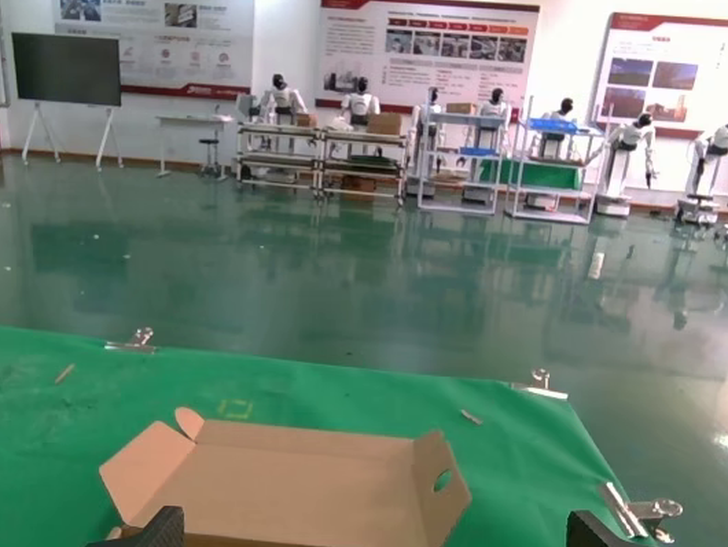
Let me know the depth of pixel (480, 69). Approx. 20.1 feet
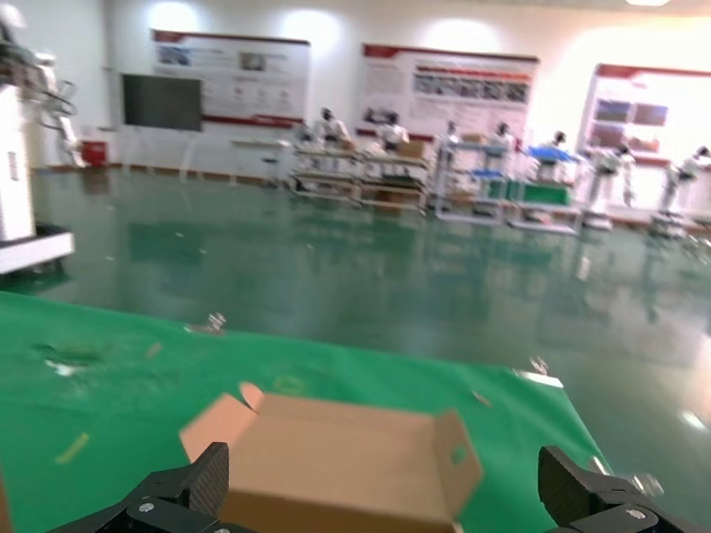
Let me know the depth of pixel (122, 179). Approx. 20.2 feet
